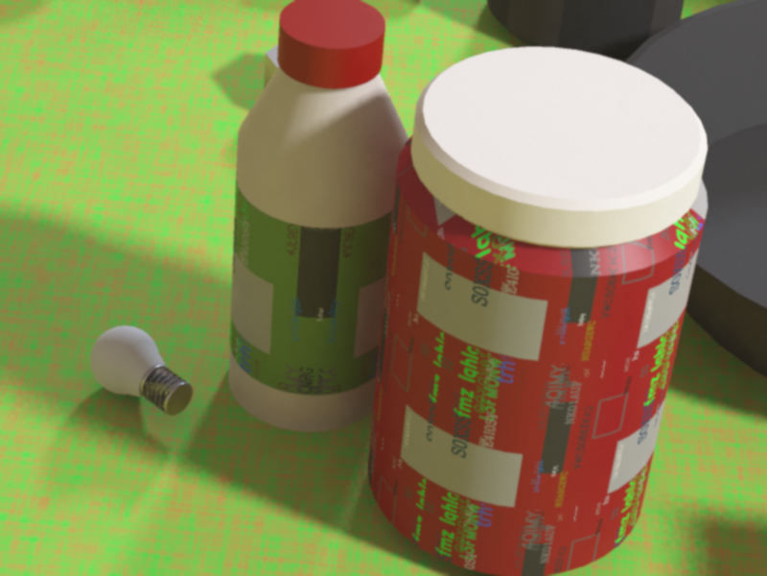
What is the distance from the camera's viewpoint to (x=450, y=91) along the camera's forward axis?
0.515 metres

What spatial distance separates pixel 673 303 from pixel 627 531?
0.086 m

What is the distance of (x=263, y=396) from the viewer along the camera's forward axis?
60.0cm

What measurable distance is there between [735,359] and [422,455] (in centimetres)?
15.4

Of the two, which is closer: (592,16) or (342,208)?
(342,208)

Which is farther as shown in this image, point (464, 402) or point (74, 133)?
point (74, 133)

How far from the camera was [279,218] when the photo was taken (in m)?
0.558

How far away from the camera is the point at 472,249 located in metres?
0.492

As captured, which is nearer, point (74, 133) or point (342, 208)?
point (342, 208)

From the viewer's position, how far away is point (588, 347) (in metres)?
0.503

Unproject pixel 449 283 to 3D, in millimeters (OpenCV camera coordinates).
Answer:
(17, -1, 502)

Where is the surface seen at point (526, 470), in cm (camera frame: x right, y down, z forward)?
(3.9, 5.0, 52.8)

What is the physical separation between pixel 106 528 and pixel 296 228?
103mm

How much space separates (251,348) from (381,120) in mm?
87

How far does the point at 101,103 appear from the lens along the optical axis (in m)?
0.743

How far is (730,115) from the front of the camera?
0.752 m

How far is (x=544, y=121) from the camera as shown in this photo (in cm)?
50.7
